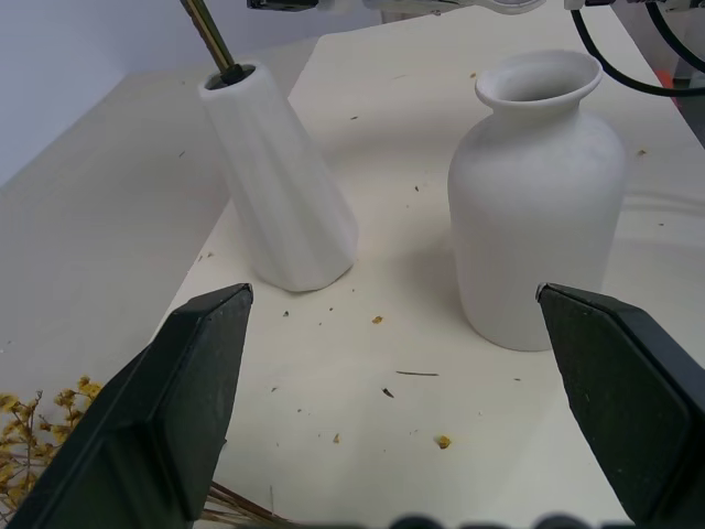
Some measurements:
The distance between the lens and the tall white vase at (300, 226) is 0.277 metres.
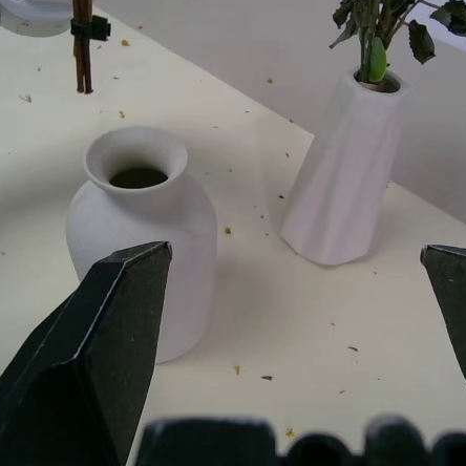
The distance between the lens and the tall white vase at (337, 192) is 0.298 metres.
